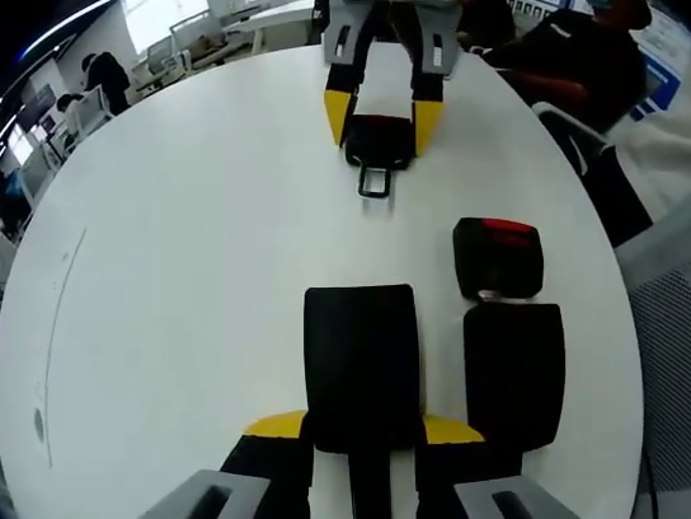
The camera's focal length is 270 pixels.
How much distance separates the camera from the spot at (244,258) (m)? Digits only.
0.164
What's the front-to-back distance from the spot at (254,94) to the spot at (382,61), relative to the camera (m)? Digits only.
0.047
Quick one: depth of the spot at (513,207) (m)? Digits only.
0.178
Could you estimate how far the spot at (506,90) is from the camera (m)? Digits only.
0.306
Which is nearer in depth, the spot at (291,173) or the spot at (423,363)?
spot at (423,363)
